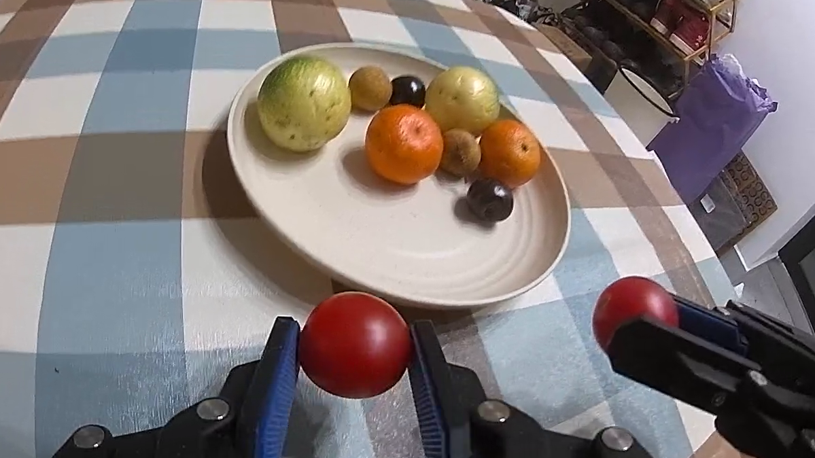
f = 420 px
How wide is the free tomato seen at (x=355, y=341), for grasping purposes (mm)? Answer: approximately 32 millimeters
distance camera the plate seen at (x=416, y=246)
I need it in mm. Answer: approximately 208 millimeters
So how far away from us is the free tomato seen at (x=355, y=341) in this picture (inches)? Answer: approximately 4.3 inches
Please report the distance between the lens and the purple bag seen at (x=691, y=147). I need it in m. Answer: approximately 1.021 meters
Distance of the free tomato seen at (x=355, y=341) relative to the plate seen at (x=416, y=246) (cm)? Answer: approximately 10.4 centimeters
